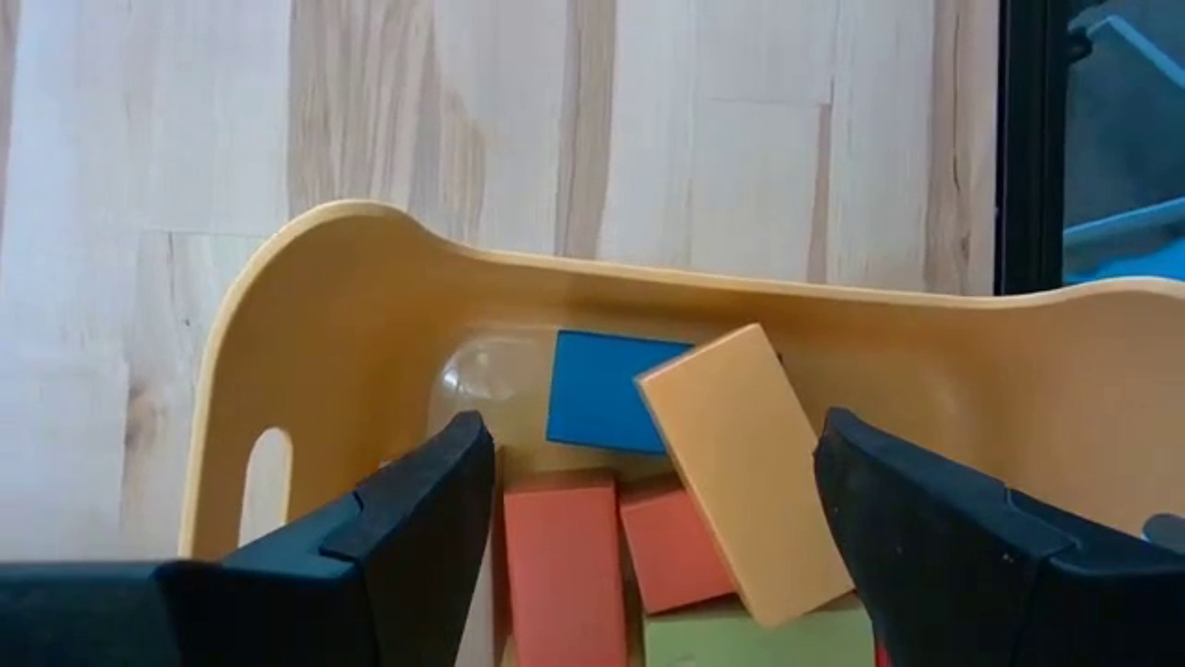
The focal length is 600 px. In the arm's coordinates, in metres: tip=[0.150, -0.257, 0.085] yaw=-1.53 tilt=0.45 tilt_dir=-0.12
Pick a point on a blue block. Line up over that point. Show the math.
Blue block: pixel (621, 391)
Spot straight below the gripper: (619, 427)
Offset right in the image ≈ 0.000 m
Offset up in the image ≈ 0.010 m
Image right, in the arm's axes = (cos(yaw), sin(yaw)) = (cos(-1.53), sin(-1.53)) = (0.041, -0.999)
Image up, in the arm's axes = (-sin(yaw), cos(yaw)) = (0.999, 0.041)
Move = offset right × image right + offset up × image up = 0.000 × (0.041, -0.999) + 0.010 × (0.999, 0.041) = (0.010, 0.000) m
New position = tip + move = (0.150, -0.257) + (0.010, 0.000) = (0.160, -0.257) m
Length of the move = √(0.010² + 0.000²) = 0.010 m
Lined up before the move (within 0.02 m)? 0.010 < 0.02, so yes
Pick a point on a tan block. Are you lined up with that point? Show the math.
Tan block: pixel (745, 471)
Spot straight below the gripper: (619, 427)
Offset right in the image ≈ 0.027 m
Offset up in the image ≈ -0.009 m
Image right, in the arm's axes = (cos(yaw), sin(yaw)) = (cos(-1.53), sin(-1.53)) = (0.041, -0.999)
Image up, in the arm's axes = (-sin(yaw), cos(yaw)) = (0.999, 0.041)
Move = offset right × image right + offset up × image up = 0.027 × (0.041, -0.999) + (-0.009) × (0.999, 0.041) = (-0.008, -0.027) m
New position = tip + move = (0.150, -0.257) + (-0.008, -0.027) = (0.142, -0.284) m
Length of the move = √((-0.008)² + (-0.027)²) = 0.028 m
Lined up (within 0.02 m)? 0.028 ≥ 0.02, so no
